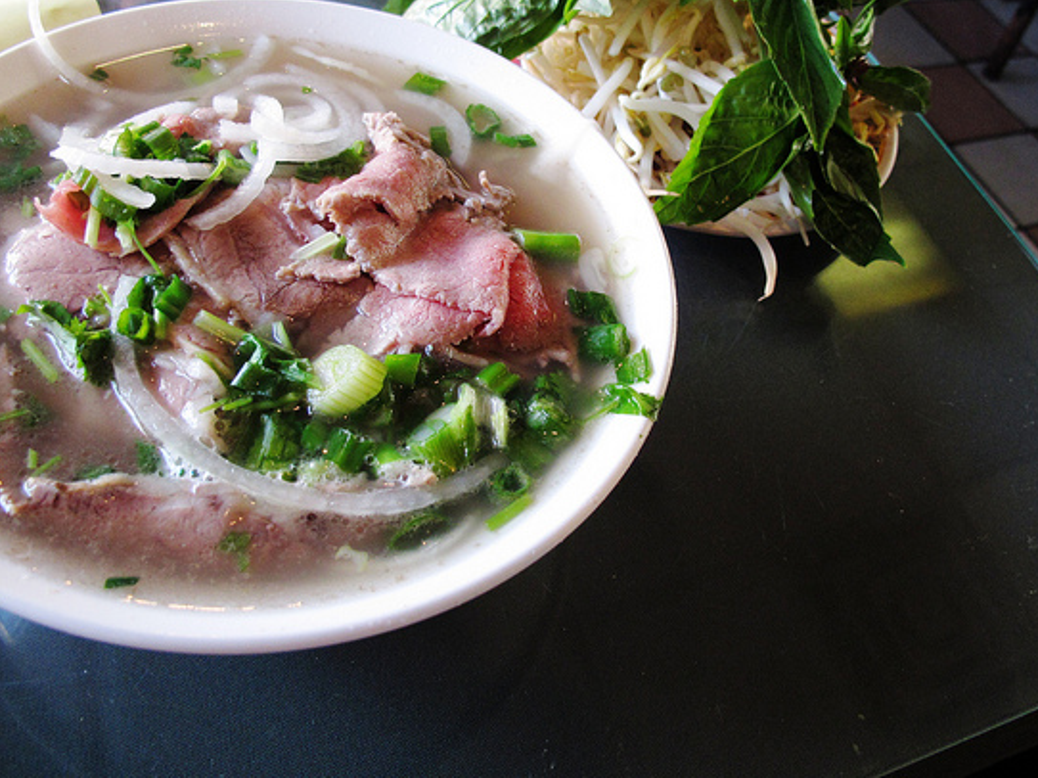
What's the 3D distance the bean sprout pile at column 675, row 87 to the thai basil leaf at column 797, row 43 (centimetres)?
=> Looks like 8.8 centimetres.
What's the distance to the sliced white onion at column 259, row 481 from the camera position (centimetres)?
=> Roughly 25.2 centimetres.
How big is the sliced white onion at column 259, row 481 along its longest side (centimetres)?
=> Estimated 9.5 centimetres.
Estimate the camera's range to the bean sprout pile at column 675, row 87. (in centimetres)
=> It's 40.4 centimetres away.
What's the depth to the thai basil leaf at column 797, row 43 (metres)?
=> 0.322 metres from the camera.
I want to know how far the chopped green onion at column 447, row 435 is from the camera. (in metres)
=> Somewhere near 0.257 metres.
